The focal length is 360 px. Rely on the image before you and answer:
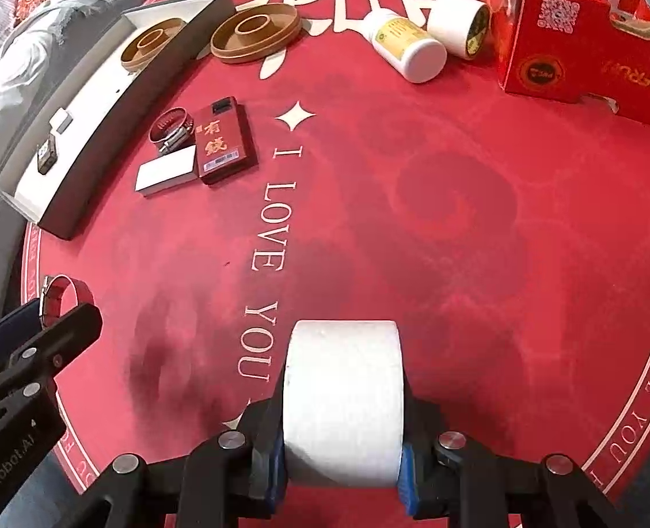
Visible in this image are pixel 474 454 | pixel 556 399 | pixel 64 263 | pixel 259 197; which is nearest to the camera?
pixel 474 454

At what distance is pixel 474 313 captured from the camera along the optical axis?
6.24 inches

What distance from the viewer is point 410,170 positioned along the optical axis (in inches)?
7.56

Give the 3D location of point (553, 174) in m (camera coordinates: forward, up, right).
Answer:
(0.173, 0.055, 0.133)

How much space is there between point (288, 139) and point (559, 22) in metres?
0.184

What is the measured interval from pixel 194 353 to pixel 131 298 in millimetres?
63

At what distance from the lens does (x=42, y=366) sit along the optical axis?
0.099 metres

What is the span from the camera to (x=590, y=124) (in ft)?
0.589

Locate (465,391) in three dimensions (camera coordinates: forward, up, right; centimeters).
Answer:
(14.7, -5.8, 6.4)

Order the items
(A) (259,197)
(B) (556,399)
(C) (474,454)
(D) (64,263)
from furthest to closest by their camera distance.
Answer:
1. (D) (64,263)
2. (A) (259,197)
3. (B) (556,399)
4. (C) (474,454)

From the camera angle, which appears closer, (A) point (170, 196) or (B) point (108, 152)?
(A) point (170, 196)

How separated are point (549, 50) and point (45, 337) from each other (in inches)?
11.62

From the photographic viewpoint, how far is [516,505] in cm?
5.7

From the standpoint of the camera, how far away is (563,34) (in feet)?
0.454

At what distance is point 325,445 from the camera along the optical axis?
77mm

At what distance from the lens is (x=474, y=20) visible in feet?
0.586

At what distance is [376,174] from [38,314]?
203 millimetres

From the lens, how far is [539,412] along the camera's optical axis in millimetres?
135

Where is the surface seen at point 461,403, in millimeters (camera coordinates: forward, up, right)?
(146, -64, 62)

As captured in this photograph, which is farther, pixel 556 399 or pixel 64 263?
pixel 64 263

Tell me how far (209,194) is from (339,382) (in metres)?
0.171

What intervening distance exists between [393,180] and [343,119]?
0.190ft
